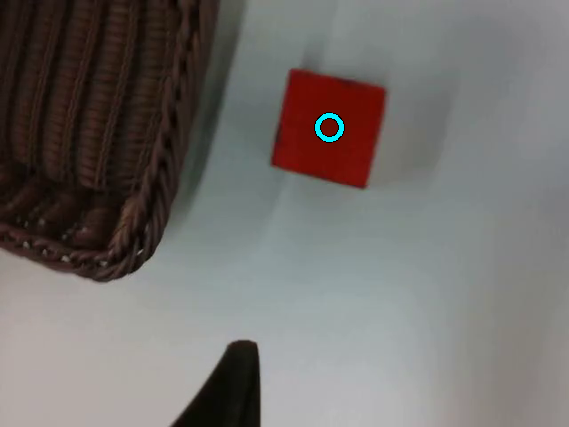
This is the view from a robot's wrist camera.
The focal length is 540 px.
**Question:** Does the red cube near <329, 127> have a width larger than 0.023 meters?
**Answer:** yes

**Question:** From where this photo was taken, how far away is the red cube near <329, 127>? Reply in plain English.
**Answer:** Roughly 0.260 meters.

